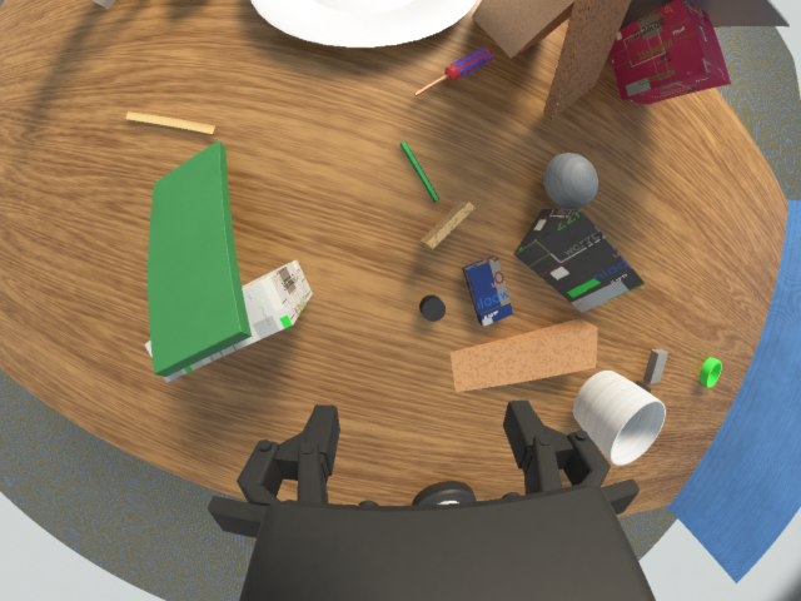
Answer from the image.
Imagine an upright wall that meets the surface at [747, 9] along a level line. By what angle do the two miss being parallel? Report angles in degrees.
13
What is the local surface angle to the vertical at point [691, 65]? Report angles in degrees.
0
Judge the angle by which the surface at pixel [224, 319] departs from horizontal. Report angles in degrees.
36
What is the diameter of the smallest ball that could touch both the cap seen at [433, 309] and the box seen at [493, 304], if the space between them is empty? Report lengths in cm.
3.0
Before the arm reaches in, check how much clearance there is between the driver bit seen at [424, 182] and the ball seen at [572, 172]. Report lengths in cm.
10.7
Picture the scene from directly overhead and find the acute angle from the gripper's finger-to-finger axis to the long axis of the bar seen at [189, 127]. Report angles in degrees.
20
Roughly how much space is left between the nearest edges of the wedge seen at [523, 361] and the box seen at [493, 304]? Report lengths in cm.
2.6
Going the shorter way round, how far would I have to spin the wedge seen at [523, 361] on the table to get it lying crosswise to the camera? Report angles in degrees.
10
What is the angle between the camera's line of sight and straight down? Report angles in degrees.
16
